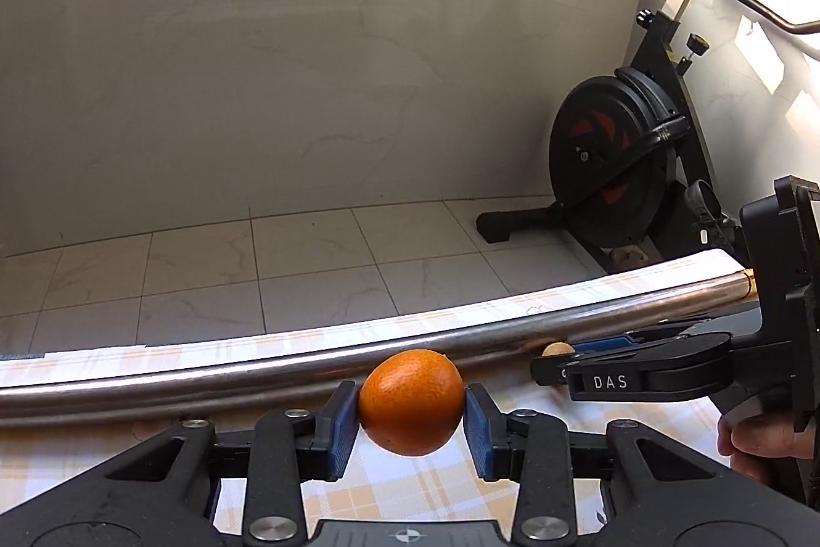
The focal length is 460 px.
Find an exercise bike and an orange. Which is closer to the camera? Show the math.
Exercise bike: pixel (624, 129), depth ≈ 102.3 cm
Orange: pixel (412, 402), depth ≈ 13.6 cm
Compare the depths: 13.6 < 102.3
Closer: orange
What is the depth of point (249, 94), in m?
1.046
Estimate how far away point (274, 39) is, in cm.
97.9
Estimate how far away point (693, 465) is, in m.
0.072
